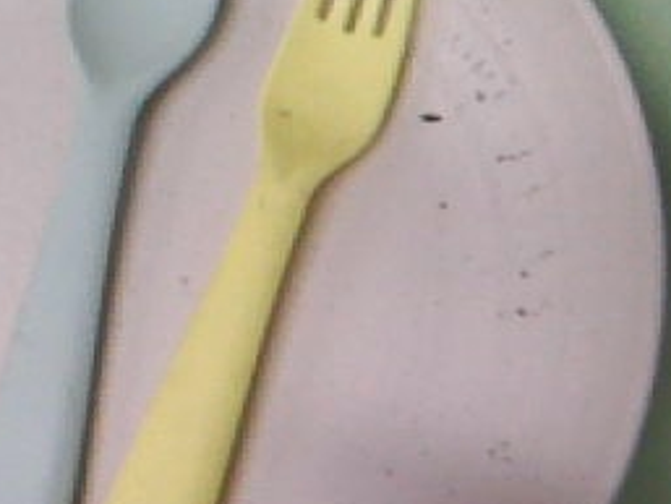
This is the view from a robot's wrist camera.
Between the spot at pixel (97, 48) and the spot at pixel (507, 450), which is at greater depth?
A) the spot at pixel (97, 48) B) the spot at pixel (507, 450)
A
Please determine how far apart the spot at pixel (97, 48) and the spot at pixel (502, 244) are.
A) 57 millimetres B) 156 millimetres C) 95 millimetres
C
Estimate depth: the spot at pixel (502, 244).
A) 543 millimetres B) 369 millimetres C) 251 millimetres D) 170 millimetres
C
